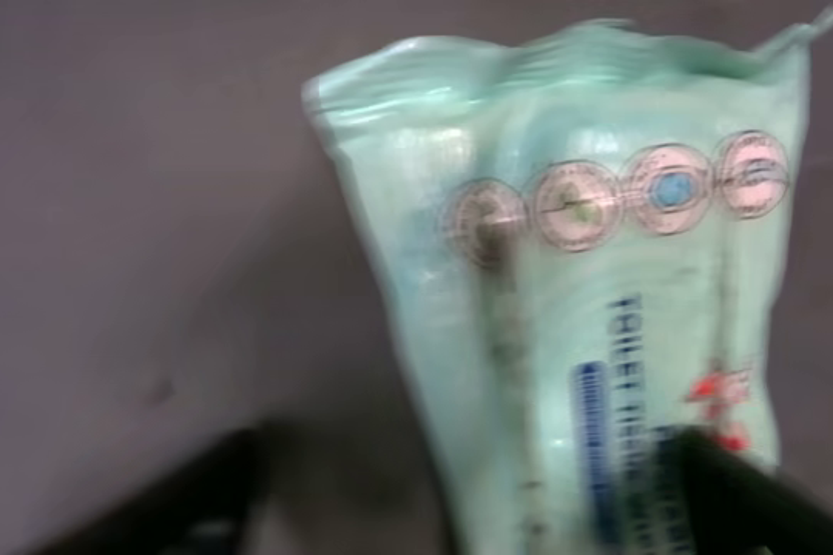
**Question:** Please give the horizontal and the vertical move that line up the jaws with the pale green tissue packet seen at (622, 309). (Unit: millimetres) A rough figure will do. Digits only. Count left and up as positive.
**Answer:** -26, 32

**Question:** What is the distance between the camera and the pale green tissue packet seen at (622, 309) (millimetres)? A rough figure will do. Digits only.
**Answer:** 82

